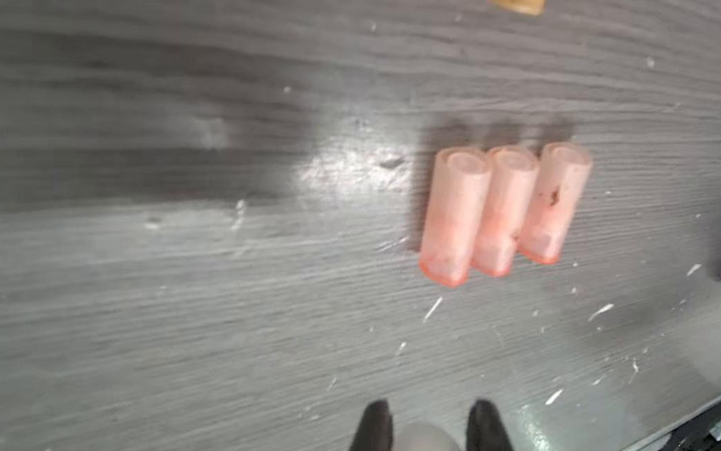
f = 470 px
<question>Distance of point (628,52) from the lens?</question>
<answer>13.0 centimeters.</answer>
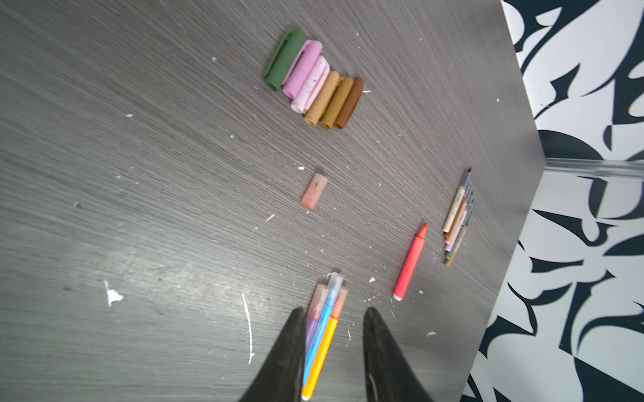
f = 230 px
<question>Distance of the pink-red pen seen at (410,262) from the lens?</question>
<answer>36.2 centimeters.</answer>
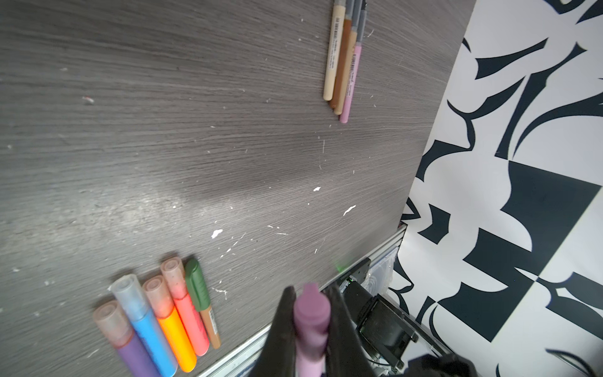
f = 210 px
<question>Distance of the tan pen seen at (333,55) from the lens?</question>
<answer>21.4 centimeters.</answer>
